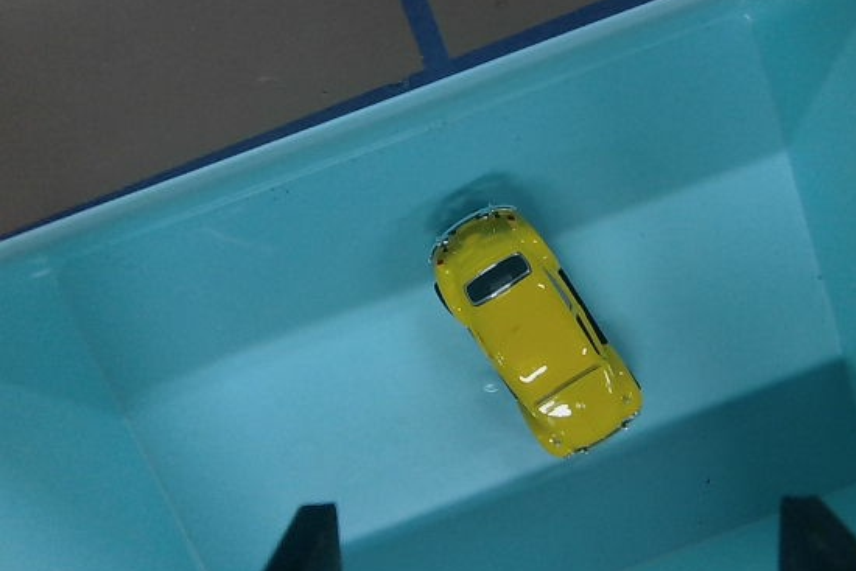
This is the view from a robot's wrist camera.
The side offset from the fingertips to the yellow beetle car works out to 12 millimetres left.
Aiming the end effector at the yellow beetle car requires, in the camera image, a move up.
